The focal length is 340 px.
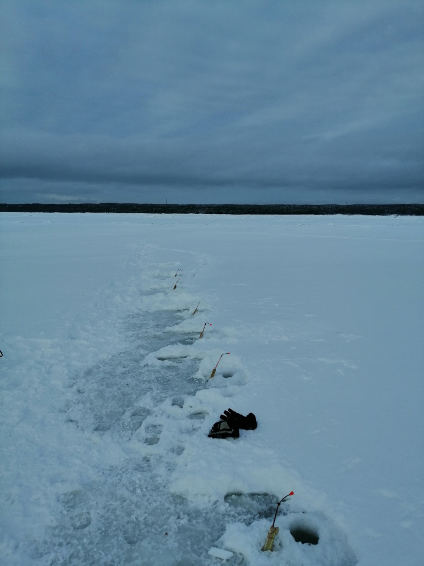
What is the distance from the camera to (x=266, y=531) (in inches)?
101

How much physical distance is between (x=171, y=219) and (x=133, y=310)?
36.5 m

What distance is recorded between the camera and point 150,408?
13.1 feet

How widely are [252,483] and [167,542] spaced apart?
2.75ft

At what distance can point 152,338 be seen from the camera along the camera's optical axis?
600 centimetres

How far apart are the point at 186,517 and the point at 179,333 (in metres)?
3.68

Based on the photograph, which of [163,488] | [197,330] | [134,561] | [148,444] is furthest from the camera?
[197,330]

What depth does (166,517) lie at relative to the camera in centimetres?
269

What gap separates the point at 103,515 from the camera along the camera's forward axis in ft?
8.84

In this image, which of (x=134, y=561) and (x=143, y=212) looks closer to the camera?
(x=134, y=561)

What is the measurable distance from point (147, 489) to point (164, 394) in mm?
1434

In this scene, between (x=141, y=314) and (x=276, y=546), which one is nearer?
(x=276, y=546)

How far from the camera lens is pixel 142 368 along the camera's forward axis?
492cm

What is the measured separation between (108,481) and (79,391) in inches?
61.9

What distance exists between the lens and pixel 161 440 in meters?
3.46

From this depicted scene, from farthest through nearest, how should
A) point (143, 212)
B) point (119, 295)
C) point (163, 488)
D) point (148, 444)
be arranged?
point (143, 212), point (119, 295), point (148, 444), point (163, 488)

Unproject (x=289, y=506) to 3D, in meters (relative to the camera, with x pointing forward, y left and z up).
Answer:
(2.74, -0.63, -1.80)

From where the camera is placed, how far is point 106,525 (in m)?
2.62

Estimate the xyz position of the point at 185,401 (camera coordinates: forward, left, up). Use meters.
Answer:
(4.13, 0.33, -1.44)

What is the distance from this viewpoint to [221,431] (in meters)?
3.46

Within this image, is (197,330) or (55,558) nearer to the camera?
(55,558)

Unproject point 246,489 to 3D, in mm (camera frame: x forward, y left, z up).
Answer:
(2932, -300, -1775)

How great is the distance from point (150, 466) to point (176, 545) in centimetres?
77
